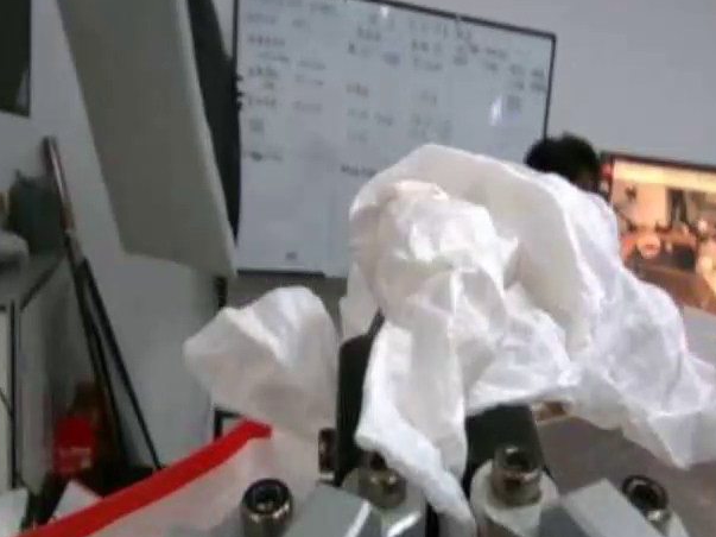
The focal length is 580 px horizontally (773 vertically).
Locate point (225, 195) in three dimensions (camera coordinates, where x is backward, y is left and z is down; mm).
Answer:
(-1585, 358, -146)

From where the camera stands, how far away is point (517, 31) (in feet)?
9.328

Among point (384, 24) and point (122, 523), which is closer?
point (122, 523)

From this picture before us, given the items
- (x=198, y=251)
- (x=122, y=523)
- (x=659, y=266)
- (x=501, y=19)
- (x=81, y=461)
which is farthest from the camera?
(x=501, y=19)

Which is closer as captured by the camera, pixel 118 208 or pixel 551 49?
pixel 118 208

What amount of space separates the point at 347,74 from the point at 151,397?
1.443 metres

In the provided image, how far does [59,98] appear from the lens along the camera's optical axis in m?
2.472

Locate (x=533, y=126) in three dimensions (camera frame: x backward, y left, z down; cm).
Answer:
(-293.2, -88.4, -53.0)

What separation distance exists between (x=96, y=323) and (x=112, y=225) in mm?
333

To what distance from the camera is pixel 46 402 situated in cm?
211.0

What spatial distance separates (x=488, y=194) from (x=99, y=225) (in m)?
2.701

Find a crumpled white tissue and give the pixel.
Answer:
(504, 313)

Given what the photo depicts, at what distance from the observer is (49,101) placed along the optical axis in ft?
8.060

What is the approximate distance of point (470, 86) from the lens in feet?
9.236

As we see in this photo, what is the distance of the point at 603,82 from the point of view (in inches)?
119.56

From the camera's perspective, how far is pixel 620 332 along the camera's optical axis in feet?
0.385

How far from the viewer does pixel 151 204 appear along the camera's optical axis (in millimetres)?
1646

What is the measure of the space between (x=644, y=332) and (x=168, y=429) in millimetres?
2860
